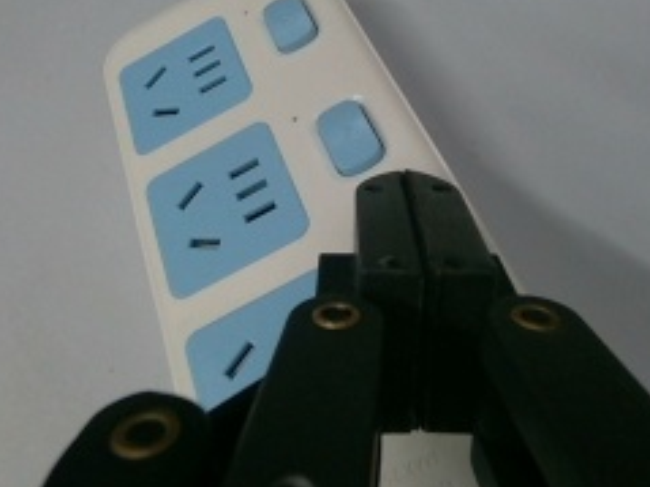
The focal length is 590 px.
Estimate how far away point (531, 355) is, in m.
0.064
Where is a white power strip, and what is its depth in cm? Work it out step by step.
Position in the image: (265, 115)
Endpoints: (143, 237), (393, 83)
Apparent size = sqrt((393 - 143)^2 + (237 - 83)^2) = 294 px
Real size ≈ 6.9 cm
Distance from the camera = focal length * real size / apparent size = 590 * 6.9 / 294 = 13.8 cm
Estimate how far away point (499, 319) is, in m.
0.070
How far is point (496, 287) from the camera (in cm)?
7.5
